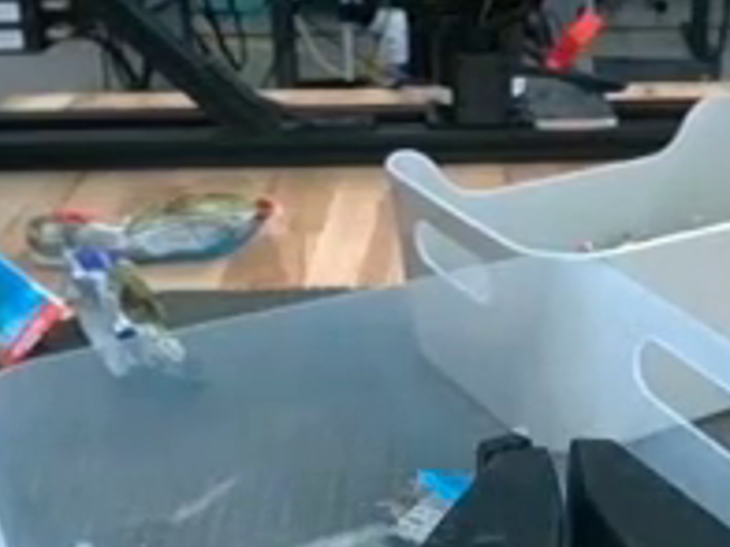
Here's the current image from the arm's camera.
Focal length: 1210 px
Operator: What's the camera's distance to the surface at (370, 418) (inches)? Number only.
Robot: 15.2
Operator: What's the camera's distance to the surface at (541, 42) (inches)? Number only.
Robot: 29.6
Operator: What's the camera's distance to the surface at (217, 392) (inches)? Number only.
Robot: 14.2
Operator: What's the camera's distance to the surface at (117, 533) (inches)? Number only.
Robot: 14.4
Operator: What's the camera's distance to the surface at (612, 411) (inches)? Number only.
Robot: 15.5
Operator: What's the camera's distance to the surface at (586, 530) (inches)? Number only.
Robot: 3.5
